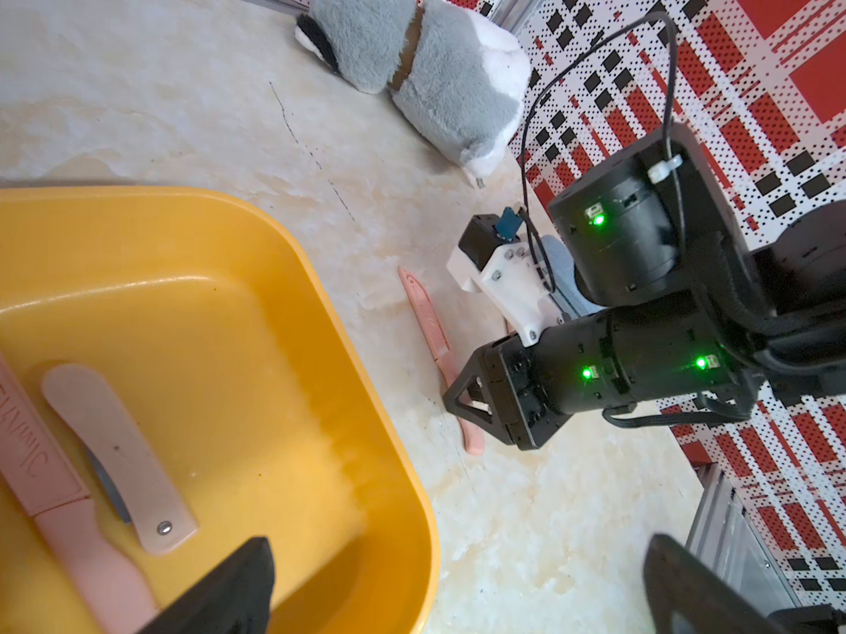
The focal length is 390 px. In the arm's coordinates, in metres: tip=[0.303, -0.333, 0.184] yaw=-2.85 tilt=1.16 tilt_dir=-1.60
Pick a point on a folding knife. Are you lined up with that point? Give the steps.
Folding knife: at (116, 457)
Going straight down, the gripper lands at: (272, 586)
Error right in the picture: about -0.086 m
Error up in the picture: about 0.049 m
Picture right, in the arm's axes = (cos(yaw), sin(yaw)) = (cos(-2.85), sin(-2.85)) = (-0.958, -0.287)
Picture up, in the arm's axes = (-sin(yaw), cos(yaw)) = (0.287, -0.958)
Move = error right * picture right + error up * picture up = -0.086 * (-0.958, -0.287) + 0.049 * (0.287, -0.958) = (0.096, -0.022) m
Goal = tip + move = (0.303, -0.333) + (0.096, -0.022) = (0.399, -0.355) m
Length of the move = sqrt(0.096^2 + (-0.022)^2) = 0.098 m
Lined up (within 0.02 m)? 0.098 >= 0.02, so no
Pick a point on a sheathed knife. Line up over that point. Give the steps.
Sheathed knife: at (21, 451)
Going straight down, the gripper lands at: (272, 586)
Error right in the picture: about -0.119 m
Error up in the picture: about 0.045 m
Picture right, in the arm's axes = (cos(yaw), sin(yaw)) = (cos(-2.85), sin(-2.85)) = (-0.958, -0.287)
Picture up, in the arm's axes = (-sin(yaw), cos(yaw)) = (0.287, -0.958)
Move = error right * picture right + error up * picture up = -0.119 * (-0.958, -0.287) + 0.045 * (0.287, -0.958) = (0.127, -0.009) m
Goal = tip + move = (0.303, -0.333) + (0.127, -0.009) = (0.430, -0.342) m
Length of the move = sqrt(0.127^2 + (-0.009)^2) = 0.127 m
Lined up to begin with (within 0.02 m)? 0.127 >= 0.02, so no
